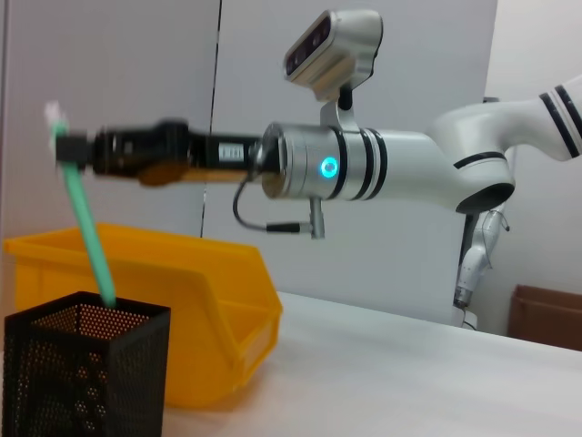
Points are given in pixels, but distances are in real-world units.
> What distance separates point (349, 277) from point (349, 221)?
8.4 centimetres.
> What's farther from the viewpoint: point (252, 351) or point (349, 277)?
Point (349, 277).
> Does point (510, 43) appear closer to the camera than point (410, 238) in this picture? Return a boolean.
False
> Distance of point (229, 86) from camera < 140 centimetres? Return a boolean.
True
> Which of the two, point (545, 184) or point (349, 221), is further from the camera?
Point (545, 184).
> Checking: how far is point (410, 238) from point (252, 351)?
40.6 centimetres.
